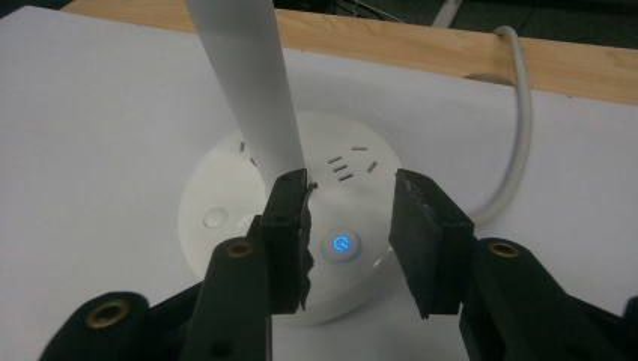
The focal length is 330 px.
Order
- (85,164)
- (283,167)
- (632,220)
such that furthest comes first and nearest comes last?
1. (85,164)
2. (632,220)
3. (283,167)

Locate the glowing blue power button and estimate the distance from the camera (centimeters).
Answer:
[340,244], 14.1 centimeters

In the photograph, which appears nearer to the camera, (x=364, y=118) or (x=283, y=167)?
(x=283, y=167)

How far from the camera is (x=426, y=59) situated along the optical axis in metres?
0.290

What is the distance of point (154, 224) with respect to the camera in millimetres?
195

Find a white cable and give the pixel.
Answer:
(519, 113)

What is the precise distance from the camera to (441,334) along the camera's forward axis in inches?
5.69

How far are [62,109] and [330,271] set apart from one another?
27.9 cm

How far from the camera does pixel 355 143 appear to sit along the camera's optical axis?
176 millimetres

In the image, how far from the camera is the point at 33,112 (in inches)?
10.84

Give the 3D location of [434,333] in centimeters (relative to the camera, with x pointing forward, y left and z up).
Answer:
(14.5, -5.2, -6.8)

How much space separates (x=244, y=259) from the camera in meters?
0.069

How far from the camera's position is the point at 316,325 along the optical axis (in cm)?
15.2

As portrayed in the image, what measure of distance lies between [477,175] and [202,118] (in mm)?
195

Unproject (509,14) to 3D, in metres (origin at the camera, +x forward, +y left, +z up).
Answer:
(1.437, -0.850, 0.742)

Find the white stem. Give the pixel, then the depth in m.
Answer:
(246,83), 0.103 m

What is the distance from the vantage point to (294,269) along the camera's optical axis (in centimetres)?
7.6

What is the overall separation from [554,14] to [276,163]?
1773 mm

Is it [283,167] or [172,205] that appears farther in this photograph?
[172,205]

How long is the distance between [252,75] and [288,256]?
5.8cm
